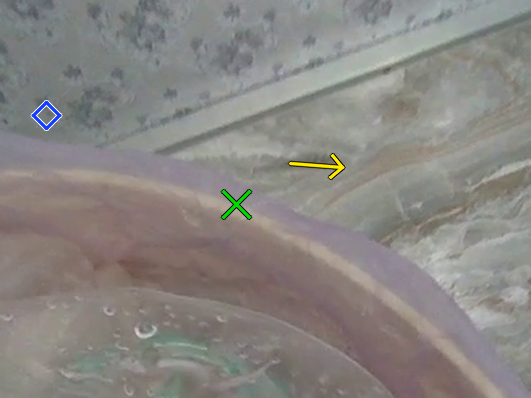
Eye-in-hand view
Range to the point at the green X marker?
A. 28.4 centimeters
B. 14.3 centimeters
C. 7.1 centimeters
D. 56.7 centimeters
B
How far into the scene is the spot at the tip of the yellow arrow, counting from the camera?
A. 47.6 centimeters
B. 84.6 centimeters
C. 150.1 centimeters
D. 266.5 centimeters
A
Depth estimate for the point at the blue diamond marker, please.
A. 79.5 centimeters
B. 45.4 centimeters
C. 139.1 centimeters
B
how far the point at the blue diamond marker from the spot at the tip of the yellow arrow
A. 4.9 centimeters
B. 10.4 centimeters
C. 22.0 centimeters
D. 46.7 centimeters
C
